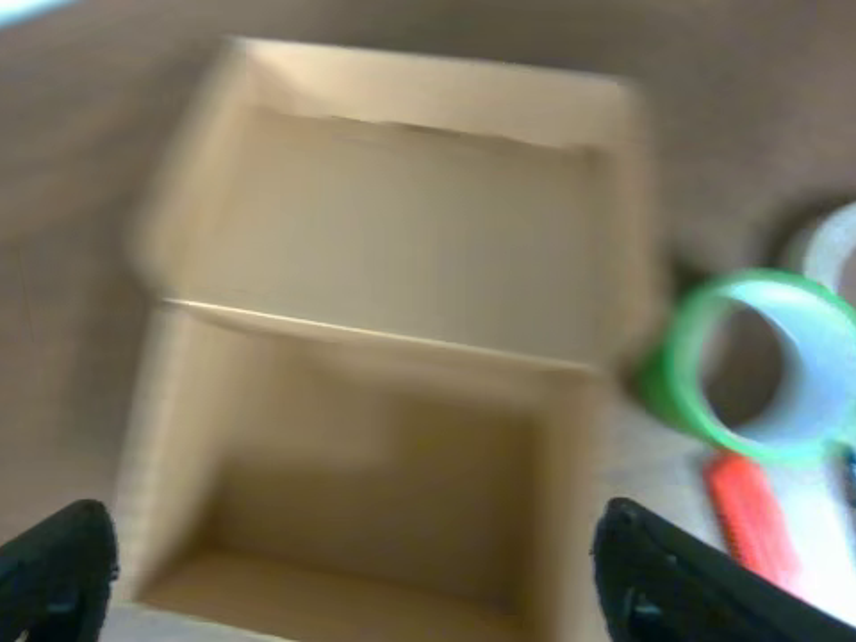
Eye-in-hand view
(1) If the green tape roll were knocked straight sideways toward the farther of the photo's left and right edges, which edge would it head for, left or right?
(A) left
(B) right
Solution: A
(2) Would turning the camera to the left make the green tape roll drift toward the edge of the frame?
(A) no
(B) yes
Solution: B
